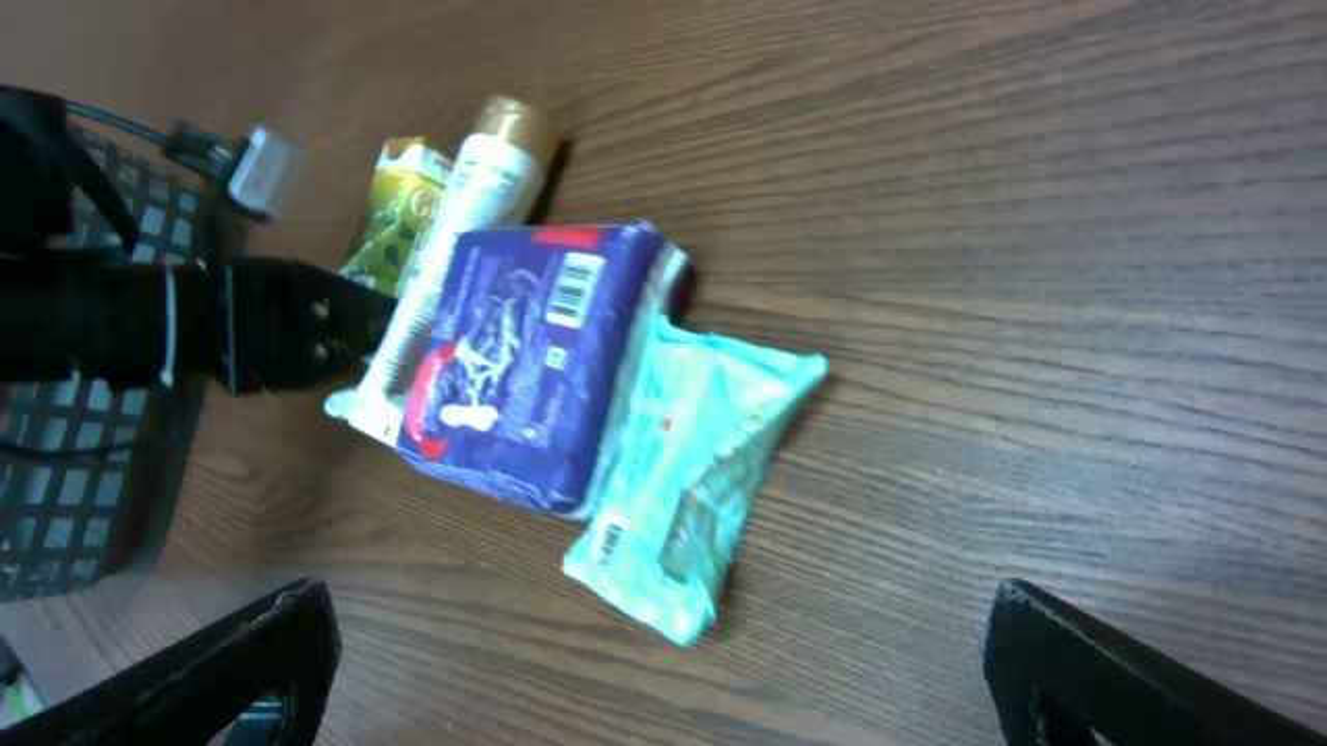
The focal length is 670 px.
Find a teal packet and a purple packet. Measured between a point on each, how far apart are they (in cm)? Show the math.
Teal packet: pixel (720, 390), depth ≈ 27.6 cm
Purple packet: pixel (554, 291), depth ≈ 29.1 cm
Gap in the image plane ≈ 8.2 cm
Depth gap = 29.1 - 27.6 = 1.5 cm
Distance = √(gap in the image plane² + depth gap²) = √(8.2² + 1.5²) = 8.3 cm
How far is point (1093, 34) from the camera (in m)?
0.252
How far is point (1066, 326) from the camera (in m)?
0.235
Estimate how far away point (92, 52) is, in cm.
96.1
